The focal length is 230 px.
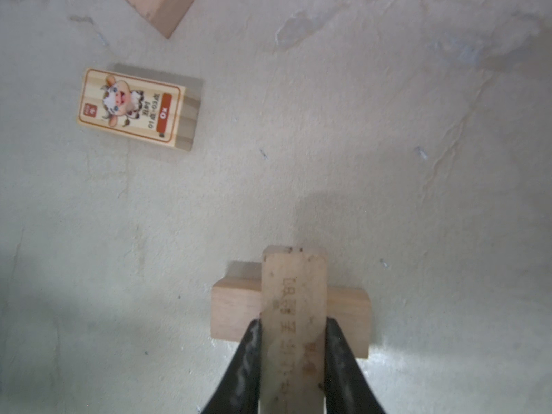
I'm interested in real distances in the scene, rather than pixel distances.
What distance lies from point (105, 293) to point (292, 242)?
0.118 m

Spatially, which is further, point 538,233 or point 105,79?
point 105,79

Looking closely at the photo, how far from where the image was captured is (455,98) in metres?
0.103

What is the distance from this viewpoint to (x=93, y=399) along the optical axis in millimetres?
152

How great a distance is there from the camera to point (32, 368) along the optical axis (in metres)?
0.162

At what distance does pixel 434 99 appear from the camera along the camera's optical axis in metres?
0.105

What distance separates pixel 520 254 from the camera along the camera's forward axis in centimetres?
9.9

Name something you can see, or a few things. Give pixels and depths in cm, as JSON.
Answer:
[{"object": "pale wood bar", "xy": [293, 283], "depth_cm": 8.7}]

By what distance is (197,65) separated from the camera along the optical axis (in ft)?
0.431

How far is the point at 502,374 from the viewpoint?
0.102 m

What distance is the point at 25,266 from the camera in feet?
0.529

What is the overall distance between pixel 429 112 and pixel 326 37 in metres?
0.062

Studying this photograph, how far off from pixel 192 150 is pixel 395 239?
11.6cm

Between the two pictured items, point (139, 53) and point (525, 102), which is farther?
point (139, 53)

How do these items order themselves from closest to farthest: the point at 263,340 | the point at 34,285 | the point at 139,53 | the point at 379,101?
the point at 263,340
the point at 379,101
the point at 139,53
the point at 34,285

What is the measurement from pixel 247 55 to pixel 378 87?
0.070 meters

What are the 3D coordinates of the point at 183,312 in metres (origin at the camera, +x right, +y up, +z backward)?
(-0.052, -0.056, -0.137)

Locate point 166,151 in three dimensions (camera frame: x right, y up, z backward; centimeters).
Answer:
(-6.1, 2.9, -13.7)
